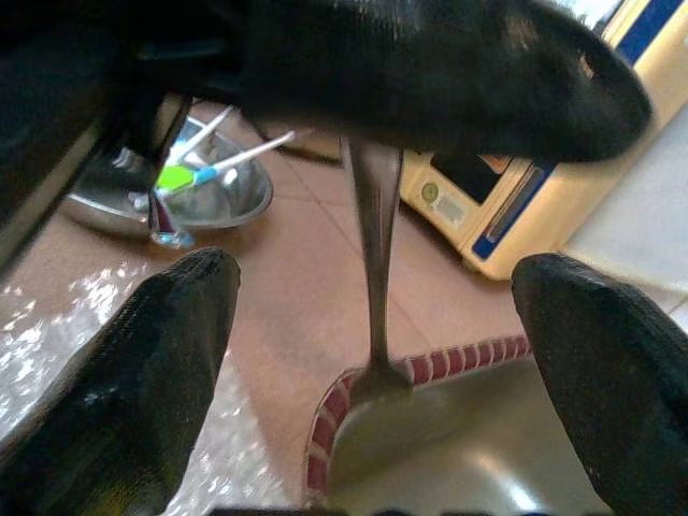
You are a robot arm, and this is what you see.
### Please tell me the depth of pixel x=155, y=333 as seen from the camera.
About 63 mm

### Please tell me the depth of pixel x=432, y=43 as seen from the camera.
About 60 mm

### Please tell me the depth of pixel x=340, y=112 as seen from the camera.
About 61 mm

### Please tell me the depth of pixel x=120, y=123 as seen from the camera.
About 63 mm

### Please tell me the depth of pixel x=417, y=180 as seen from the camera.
About 430 mm

